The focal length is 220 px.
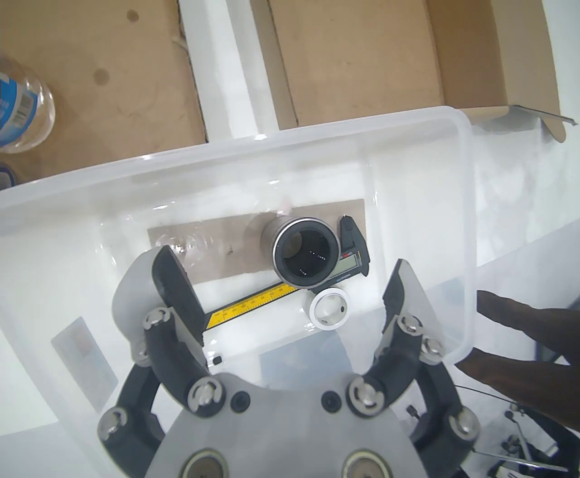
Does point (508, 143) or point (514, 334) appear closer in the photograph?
point (508, 143)

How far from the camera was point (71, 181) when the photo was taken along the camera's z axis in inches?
3.69

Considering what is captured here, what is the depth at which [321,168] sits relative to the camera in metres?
0.219

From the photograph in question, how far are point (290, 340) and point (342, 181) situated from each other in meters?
0.182

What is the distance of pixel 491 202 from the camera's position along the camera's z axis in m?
0.284

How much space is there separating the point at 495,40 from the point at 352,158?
16.9cm

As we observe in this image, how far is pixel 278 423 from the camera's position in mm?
55

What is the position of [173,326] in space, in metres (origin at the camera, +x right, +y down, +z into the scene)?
(-0.043, 0.030, 0.082)

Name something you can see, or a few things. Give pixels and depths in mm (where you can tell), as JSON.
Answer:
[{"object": "digital caliper", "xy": [253, 303], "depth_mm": 218}, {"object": "small white ring", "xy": [329, 308]}, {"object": "metal cylindrical bearing", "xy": [306, 252]}]

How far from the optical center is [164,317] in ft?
0.273

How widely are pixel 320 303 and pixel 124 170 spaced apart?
208mm

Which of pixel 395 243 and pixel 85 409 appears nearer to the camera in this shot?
pixel 85 409

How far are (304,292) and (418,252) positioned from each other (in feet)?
0.503

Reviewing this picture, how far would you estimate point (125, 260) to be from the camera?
190 millimetres

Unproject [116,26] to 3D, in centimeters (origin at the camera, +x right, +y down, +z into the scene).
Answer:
(-13.8, -18.2, 15.7)

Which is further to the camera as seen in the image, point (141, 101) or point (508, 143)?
point (508, 143)

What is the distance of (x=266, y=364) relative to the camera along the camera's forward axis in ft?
0.778

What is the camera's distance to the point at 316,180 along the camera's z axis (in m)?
0.220
